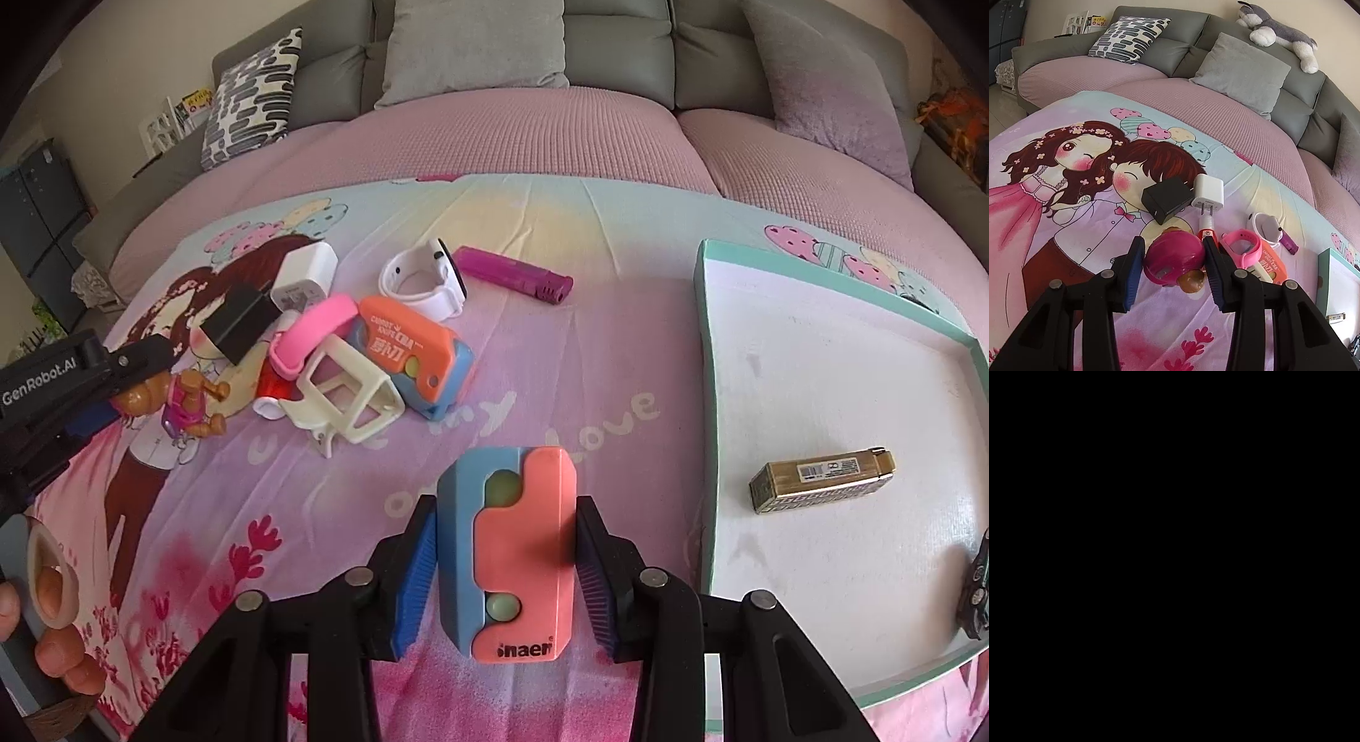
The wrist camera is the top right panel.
| the spot at (x=1085, y=110) behind the magenta hat at pixel (x=1175, y=260) (depth) | 22 centimetres |
| the spot at (x=1153, y=60) behind the spot at (x=1148, y=324) (depth) | 70 centimetres |
| the spot at (x=1067, y=258) behind the spot at (x=1181, y=263) (depth) | 5 centimetres |
| the spot at (x=1095, y=219) behind the spot at (x=1072, y=254) (depth) | 4 centimetres |
| the spot at (x=1085, y=110) distance from the spot at (x=1067, y=258) | 29 centimetres |
| the magenta hat at pixel (x=1175, y=260) to the spot at (x=1153, y=60) dist | 107 centimetres |
| 3D dist the spot at (x=1095, y=219) to the spot at (x=1148, y=324) | 13 centimetres |
